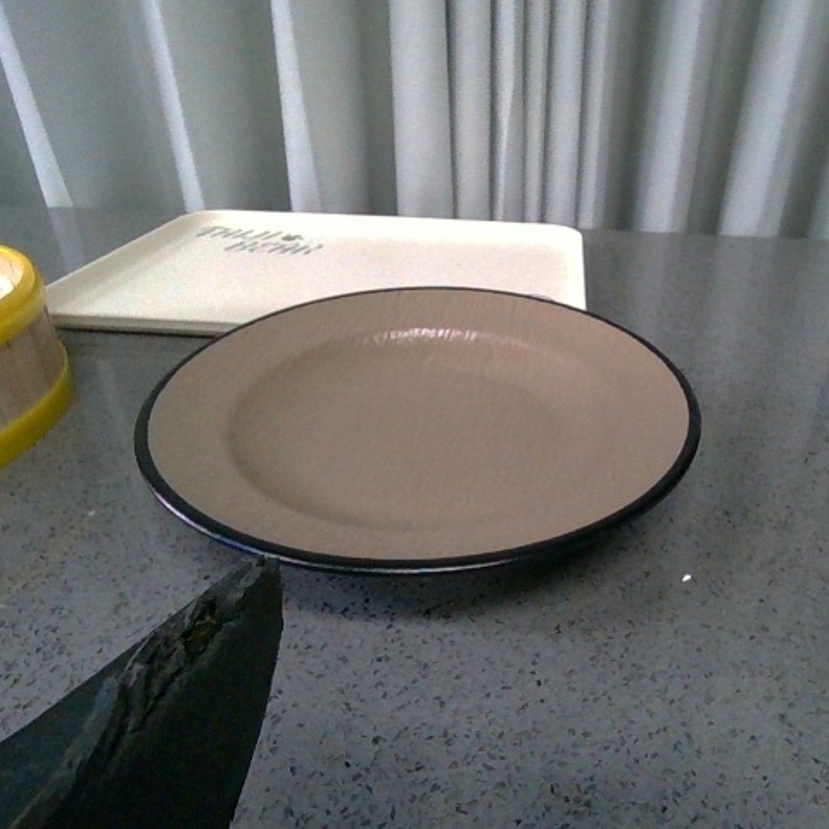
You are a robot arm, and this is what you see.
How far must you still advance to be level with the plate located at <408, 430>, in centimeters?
19.1 centimeters
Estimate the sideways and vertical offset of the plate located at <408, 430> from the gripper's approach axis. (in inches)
1.8 inches left, 3.5 inches down
